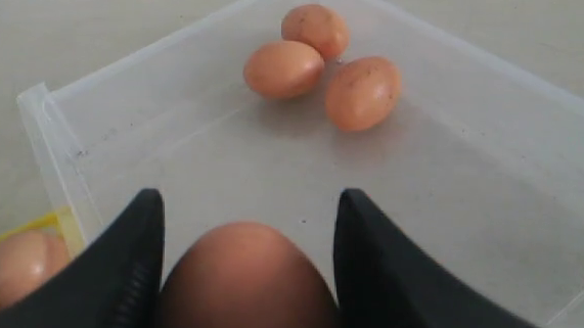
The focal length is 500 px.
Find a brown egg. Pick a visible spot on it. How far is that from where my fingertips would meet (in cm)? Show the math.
Where the fingertips would meet: at (252, 225), depth ≈ 12.0 cm
Brown egg: at (362, 96), depth ≈ 31.1 cm
Forward = object depth - fingertip depth = 31.1 - 12.0 = 19.1 cm
Right of the fingertips ≈ 6.7 cm
Down from the fingertips ≈ -2.9 cm
Total distance = √(forward² + right² + down²) = √(19.1² + 6.7² + (-2.9)²) = 20.4 cm
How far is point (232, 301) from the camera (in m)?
0.074
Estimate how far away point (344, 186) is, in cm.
31.2
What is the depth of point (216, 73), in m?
0.417
